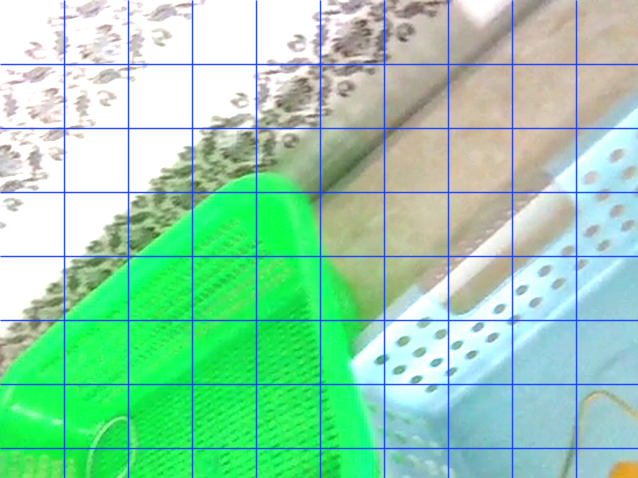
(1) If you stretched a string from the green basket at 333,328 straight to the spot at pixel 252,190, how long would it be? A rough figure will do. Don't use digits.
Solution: Five inches.
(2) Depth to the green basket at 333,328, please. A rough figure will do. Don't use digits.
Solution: Thirteen inches.
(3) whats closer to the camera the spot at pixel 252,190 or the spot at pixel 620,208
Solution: The spot at pixel 620,208.
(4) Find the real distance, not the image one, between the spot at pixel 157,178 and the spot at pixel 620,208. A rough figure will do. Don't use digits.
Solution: Thirteen inches.
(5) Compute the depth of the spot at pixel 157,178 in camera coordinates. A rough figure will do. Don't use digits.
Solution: Twenty inches.
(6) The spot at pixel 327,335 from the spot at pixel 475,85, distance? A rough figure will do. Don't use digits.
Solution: Ten inches.
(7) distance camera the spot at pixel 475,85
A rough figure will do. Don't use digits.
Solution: Nineteen inches.
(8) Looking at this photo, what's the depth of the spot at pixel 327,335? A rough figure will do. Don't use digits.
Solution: Thirteen inches.
